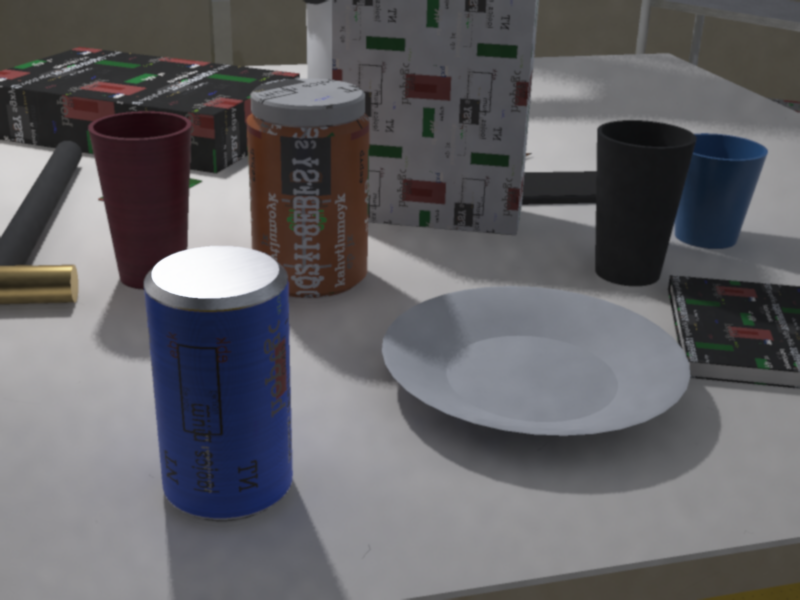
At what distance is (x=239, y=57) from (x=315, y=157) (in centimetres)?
322.3

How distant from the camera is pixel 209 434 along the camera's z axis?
47.1 centimetres

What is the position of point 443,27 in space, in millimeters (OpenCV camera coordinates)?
(33, -209, 780)

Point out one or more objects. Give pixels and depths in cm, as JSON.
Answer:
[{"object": "box", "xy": [131, 84], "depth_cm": 103.1}]

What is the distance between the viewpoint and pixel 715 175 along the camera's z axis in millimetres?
793

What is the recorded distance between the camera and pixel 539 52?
3724 mm

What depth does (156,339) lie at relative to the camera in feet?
1.517

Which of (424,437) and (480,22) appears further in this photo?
(480,22)

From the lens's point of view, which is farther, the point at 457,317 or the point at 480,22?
the point at 480,22

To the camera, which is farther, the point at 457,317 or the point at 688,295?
the point at 688,295

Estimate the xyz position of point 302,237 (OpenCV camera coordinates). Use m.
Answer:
(-0.067, -0.043, 0.699)

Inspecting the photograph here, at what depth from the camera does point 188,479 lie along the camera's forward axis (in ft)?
1.594

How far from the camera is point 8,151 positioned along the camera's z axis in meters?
1.008

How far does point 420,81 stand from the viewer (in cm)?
80.1

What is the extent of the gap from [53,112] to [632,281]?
59.6 centimetres

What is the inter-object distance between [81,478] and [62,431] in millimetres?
49

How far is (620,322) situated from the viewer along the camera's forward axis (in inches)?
26.24

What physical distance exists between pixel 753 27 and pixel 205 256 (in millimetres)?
3602
